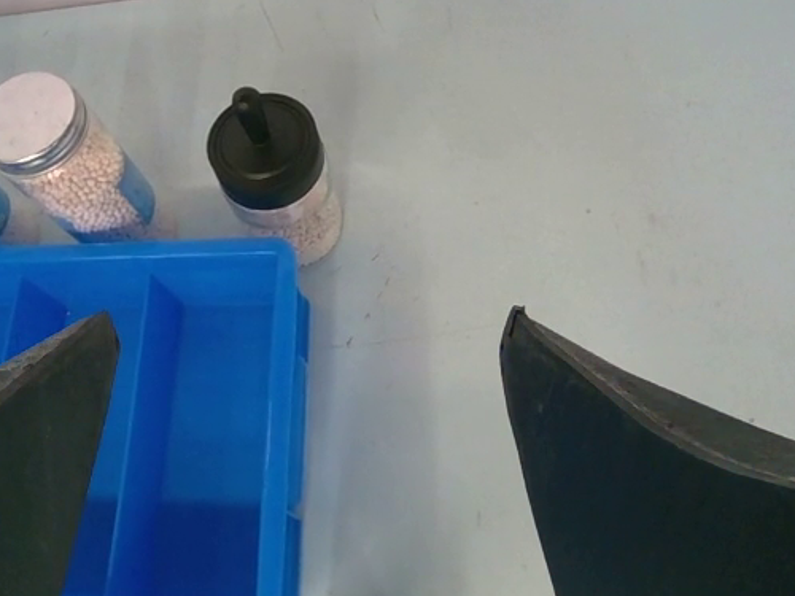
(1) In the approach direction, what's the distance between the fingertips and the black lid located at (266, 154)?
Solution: Close to 18.9 cm.
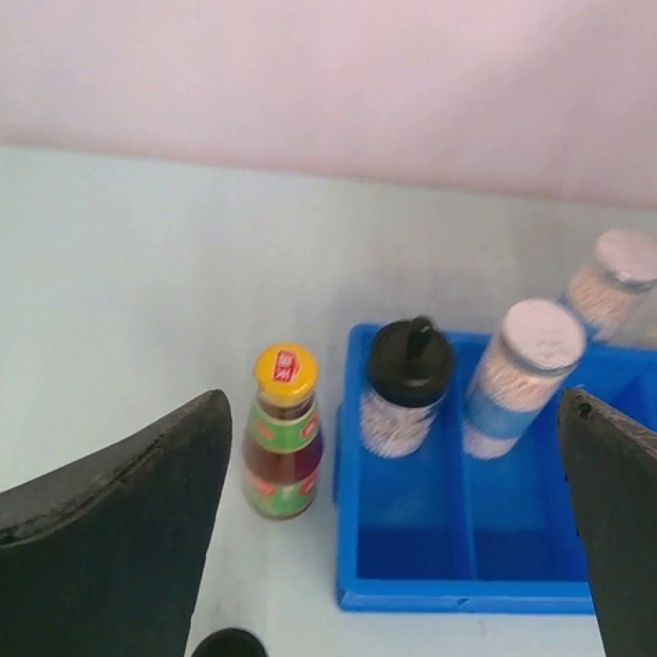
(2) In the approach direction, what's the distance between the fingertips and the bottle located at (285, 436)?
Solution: Close to 9.0 cm.
